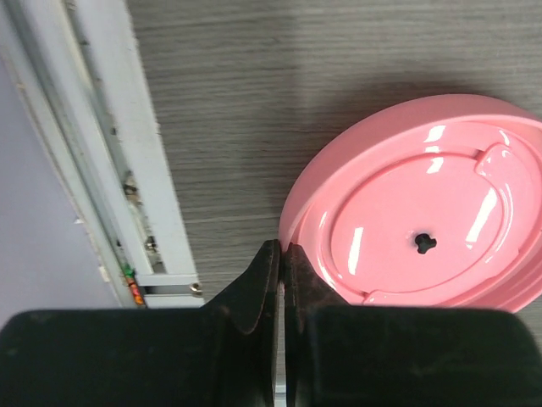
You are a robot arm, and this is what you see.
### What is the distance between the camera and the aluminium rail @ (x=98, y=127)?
About 168 millimeters.

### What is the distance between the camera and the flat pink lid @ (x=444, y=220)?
About 146 millimeters.

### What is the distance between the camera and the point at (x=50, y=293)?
About 208 millimeters.

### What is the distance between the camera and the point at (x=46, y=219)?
About 205 millimeters.

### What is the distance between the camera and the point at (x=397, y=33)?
About 123 millimeters.

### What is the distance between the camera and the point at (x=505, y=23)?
About 119 millimeters.

